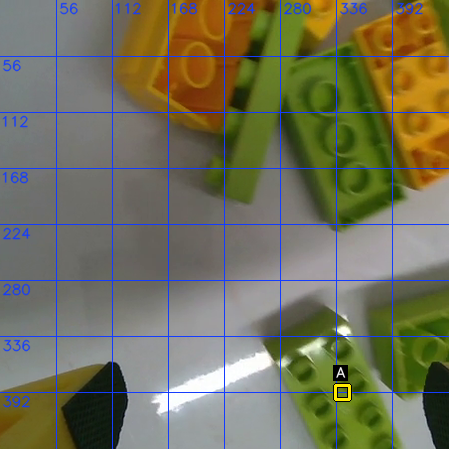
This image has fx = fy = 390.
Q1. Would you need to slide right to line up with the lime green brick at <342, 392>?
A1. Yes.

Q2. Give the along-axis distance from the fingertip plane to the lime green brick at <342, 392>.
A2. About 4.0 cm.

